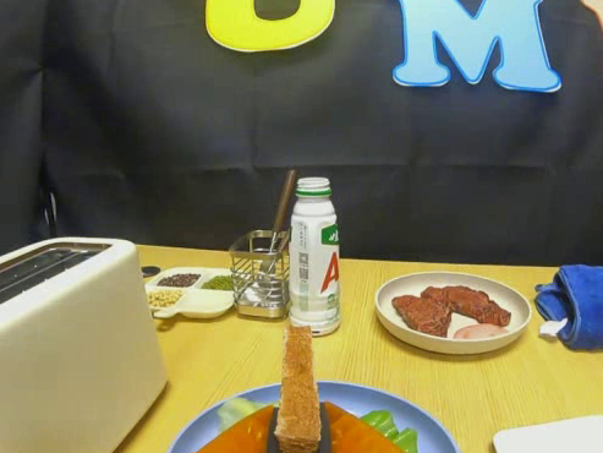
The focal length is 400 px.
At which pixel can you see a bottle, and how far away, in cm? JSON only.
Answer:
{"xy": [314, 256], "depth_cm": 45.3}

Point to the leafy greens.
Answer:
[393,430]

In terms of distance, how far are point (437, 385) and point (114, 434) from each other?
31.3 cm

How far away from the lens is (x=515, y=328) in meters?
0.433

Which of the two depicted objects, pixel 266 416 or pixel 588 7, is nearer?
pixel 266 416

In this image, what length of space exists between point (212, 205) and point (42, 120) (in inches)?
21.62

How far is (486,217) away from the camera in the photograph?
2.380 ft

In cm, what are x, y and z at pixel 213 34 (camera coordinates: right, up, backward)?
(-18.4, 46.5, -74.1)

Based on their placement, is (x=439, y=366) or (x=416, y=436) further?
(x=439, y=366)

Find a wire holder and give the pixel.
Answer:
(261, 273)

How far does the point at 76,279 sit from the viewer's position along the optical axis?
0.242 meters

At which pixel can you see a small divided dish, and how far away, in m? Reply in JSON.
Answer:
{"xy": [188, 292], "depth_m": 0.560}

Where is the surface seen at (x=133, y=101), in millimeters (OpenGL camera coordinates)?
(-367, 321, -791)

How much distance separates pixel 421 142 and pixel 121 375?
656 mm

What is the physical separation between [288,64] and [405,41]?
0.234 m

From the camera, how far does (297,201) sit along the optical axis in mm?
458

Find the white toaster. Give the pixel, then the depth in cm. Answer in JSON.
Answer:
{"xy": [31, 363], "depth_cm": 19.0}

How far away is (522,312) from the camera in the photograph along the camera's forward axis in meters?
0.449

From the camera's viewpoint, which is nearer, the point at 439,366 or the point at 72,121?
the point at 439,366

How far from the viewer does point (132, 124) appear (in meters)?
0.805

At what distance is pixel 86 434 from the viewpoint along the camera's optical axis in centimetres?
22.8

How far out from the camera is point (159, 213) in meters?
0.851
